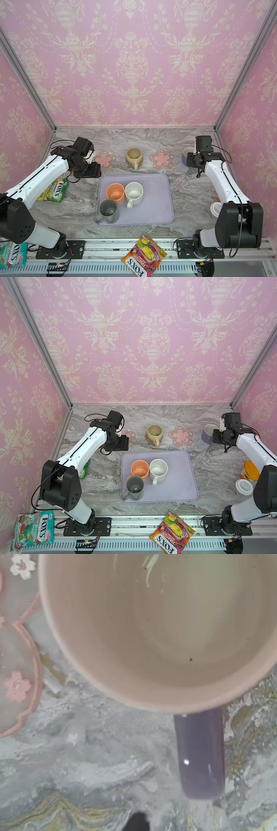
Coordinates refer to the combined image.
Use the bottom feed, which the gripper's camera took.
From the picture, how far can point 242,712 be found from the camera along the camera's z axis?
205 mm

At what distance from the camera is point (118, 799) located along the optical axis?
0.225 meters

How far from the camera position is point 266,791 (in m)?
0.206

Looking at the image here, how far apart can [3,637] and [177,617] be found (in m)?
0.098

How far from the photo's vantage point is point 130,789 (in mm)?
223

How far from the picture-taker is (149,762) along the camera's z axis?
0.721 ft

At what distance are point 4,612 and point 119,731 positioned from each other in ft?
0.295

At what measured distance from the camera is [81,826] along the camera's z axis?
0.759 ft

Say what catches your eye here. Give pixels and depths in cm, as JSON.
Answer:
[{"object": "lavender mug", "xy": [175, 559], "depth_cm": 20.6}]

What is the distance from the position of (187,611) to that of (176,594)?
1.1cm

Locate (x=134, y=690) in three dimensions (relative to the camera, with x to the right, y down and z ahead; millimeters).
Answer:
(0, -1, 127)

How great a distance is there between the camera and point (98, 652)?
13.5cm

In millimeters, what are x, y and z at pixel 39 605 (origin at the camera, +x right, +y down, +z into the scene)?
(-54, -47, 227)

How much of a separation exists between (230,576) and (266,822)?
0.408ft

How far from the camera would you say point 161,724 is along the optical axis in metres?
0.216
